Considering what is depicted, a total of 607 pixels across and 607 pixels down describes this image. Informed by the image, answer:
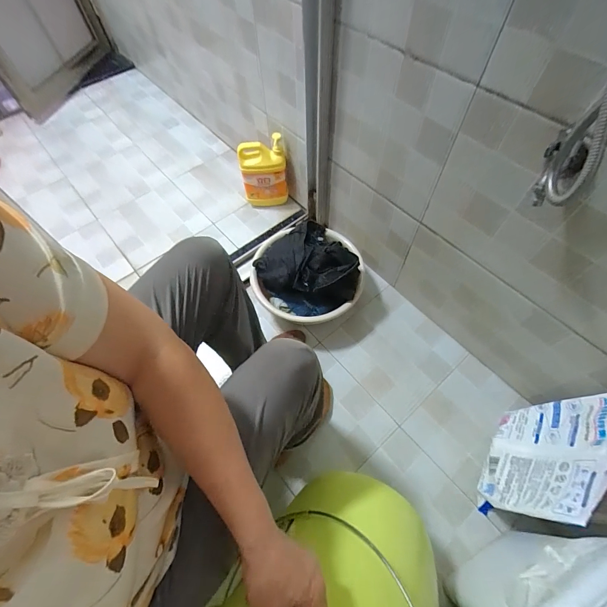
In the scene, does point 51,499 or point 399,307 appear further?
point 399,307

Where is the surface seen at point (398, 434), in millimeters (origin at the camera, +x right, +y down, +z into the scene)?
(237, 328, 802)

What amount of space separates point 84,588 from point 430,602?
532mm

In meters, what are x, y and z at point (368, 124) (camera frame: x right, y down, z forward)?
(0.143, -0.391, 0.701)

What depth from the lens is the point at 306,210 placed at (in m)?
1.073

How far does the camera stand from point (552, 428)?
0.676m

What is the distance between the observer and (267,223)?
3.645 ft

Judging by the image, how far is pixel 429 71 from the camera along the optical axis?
537 millimetres

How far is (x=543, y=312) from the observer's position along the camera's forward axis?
63.3 cm

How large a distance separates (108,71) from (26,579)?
2.368 metres

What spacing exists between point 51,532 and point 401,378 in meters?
0.789

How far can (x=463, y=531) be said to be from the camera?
69.0cm

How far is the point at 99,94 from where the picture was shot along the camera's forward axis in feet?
5.563

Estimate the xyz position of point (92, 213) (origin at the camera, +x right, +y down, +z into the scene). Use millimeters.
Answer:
(-783, -333, 1193)

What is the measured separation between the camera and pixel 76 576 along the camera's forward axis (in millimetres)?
199

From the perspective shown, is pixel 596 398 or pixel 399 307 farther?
pixel 399 307

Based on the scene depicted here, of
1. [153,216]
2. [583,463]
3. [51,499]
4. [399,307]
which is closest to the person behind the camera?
[51,499]

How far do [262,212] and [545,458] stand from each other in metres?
1.021

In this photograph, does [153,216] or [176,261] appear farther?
[153,216]

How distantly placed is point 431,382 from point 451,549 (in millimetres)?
355

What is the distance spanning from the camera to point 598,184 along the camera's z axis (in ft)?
1.429

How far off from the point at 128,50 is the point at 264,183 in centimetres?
141.5

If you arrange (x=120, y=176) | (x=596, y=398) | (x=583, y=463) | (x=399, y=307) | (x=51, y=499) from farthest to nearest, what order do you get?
(x=120, y=176) → (x=399, y=307) → (x=596, y=398) → (x=583, y=463) → (x=51, y=499)
